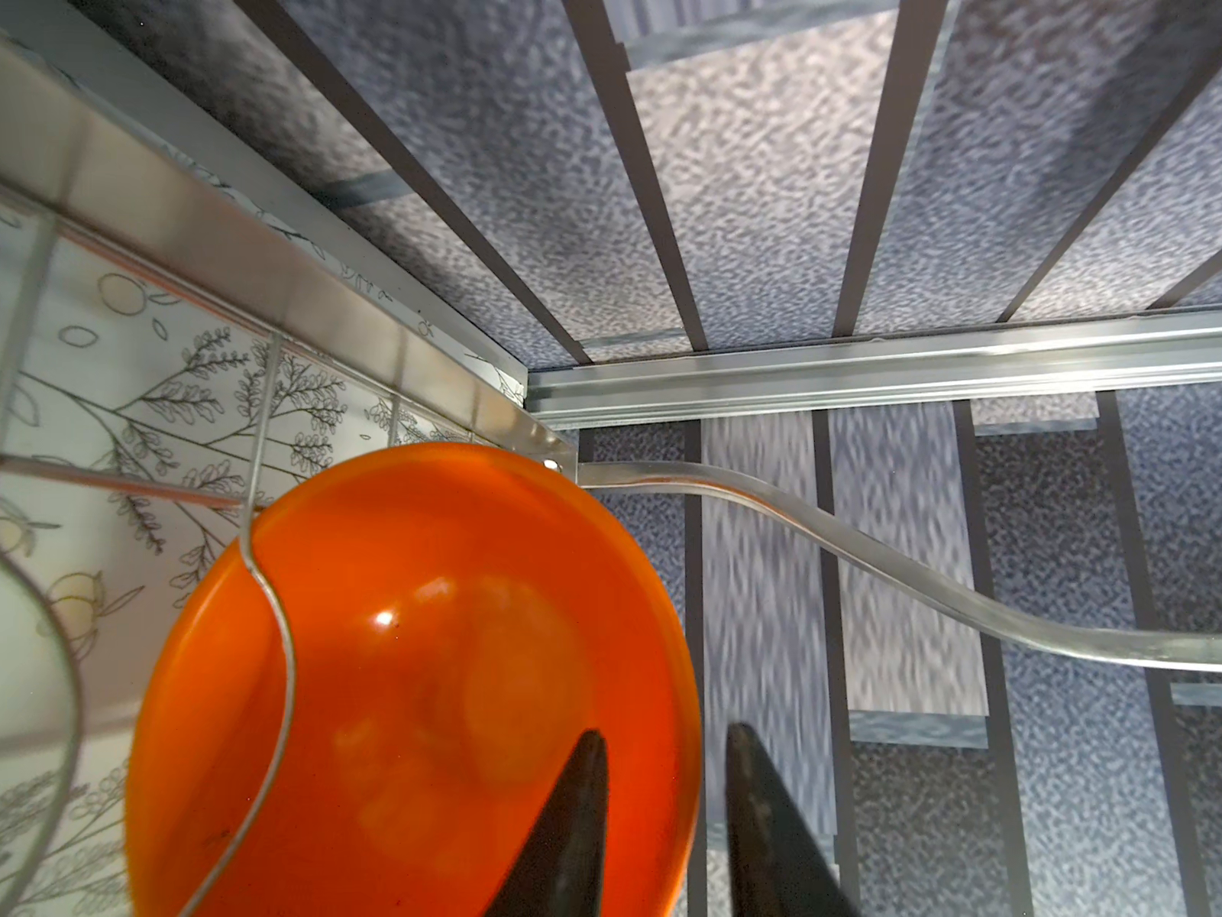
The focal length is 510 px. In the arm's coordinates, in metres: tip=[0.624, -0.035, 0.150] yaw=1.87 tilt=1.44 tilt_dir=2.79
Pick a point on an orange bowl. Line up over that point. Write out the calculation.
Orange bowl: at (479, 606)
Where the gripper would land: (664, 755)
Error right in the image ≈ 0.015 m (measured parallel to the ground, though from here the point appears left of the landing spot)
Error up in the image ≈ 0.030 m
Image right, in the arm's axes = (cos(yaw), sin(yaw)) = (cos(1.87), sin(1.87)) = (-0.295, 0.956)
Image up, in the arm's axes = (-sin(yaw), cos(yaw)) = (-0.956, -0.295)
Move = error right × image right + error up × image up = 0.015 × (-0.295, 0.956) + 0.030 × (-0.956, -0.295) = (-0.033, 0.005) m
Target = tip + move = (0.624, -0.035) + (-0.033, 0.005) = (0.591, -0.030) m
Distance to move = √((-0.033)² + 0.005²) = 0.033 m
Lined up before moving (within 0.02 m)? 0.033 ≥ 0.02, so no
